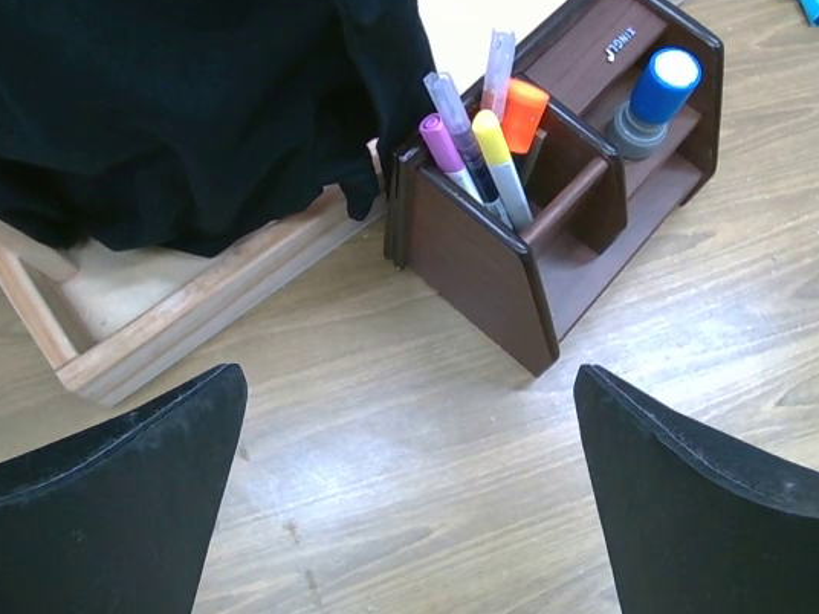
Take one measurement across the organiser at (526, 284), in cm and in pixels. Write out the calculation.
Real span ~ 22.5 cm
Edges: (443, 296), (682, 11)
Span in pixels = sqrt((682 - 443)**2 + (296 - 11)**2) = 372 px
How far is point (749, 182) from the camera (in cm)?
46.3
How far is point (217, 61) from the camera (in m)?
0.22
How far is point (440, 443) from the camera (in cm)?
38.8
